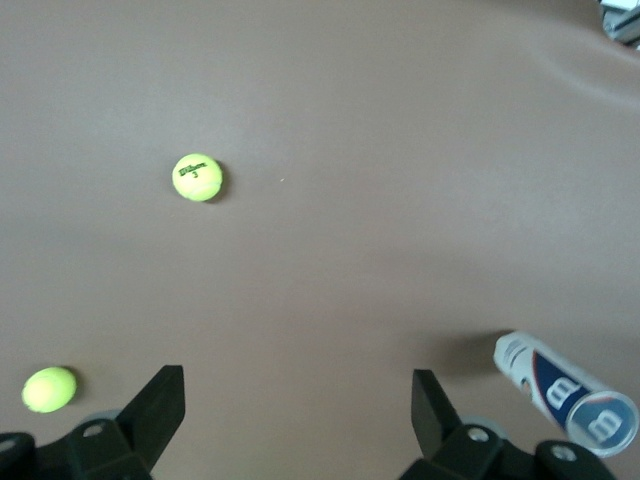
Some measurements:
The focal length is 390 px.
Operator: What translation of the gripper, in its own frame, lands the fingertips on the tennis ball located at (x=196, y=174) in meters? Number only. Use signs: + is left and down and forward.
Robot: 0.168, -0.126, 0.391
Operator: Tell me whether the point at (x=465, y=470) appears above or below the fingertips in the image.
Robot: below
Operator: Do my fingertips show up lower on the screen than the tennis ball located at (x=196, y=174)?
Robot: yes
